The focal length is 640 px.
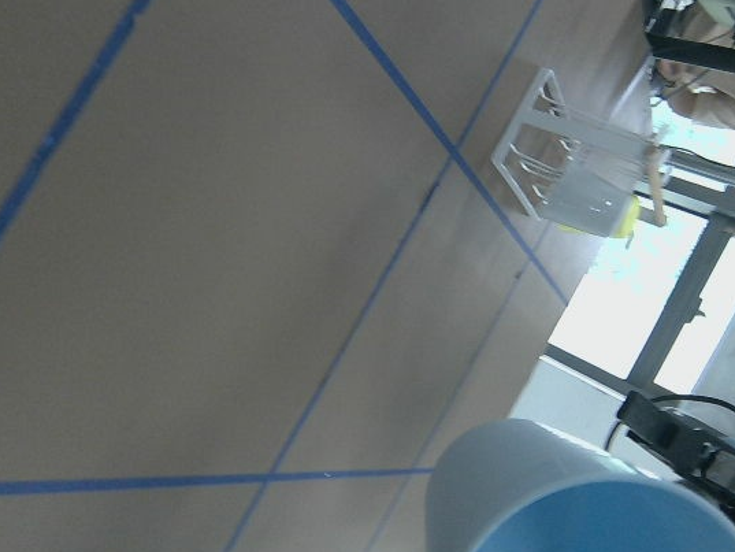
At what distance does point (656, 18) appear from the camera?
1.152m

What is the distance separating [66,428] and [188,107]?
0.226 metres

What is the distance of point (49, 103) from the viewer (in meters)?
0.333

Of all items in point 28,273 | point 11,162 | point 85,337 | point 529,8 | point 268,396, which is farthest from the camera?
point 529,8

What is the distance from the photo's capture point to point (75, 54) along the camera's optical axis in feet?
1.093

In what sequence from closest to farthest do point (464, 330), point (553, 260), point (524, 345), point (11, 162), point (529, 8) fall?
point (11, 162), point (529, 8), point (464, 330), point (553, 260), point (524, 345)

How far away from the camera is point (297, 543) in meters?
0.784

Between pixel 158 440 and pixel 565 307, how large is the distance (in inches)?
40.36

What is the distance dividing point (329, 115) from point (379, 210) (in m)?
0.137

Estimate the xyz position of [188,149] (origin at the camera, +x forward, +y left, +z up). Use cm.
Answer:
(41.3, 11.5, 8.1)

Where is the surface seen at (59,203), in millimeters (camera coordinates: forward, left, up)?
(360, 171, 40)

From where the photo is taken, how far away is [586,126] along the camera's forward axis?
715 millimetres

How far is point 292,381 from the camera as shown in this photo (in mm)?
627

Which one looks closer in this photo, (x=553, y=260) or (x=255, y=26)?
(x=255, y=26)

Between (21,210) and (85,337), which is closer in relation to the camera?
(21,210)

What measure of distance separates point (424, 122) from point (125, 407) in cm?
36.9

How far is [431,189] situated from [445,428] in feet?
1.637

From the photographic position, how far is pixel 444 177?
0.692 metres

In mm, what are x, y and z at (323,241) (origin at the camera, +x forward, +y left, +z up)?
(570, 39, 31)

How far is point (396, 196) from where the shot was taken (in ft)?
2.077

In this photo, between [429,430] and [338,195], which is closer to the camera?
[338,195]

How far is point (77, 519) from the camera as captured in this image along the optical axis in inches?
18.62

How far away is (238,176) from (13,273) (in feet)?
0.526
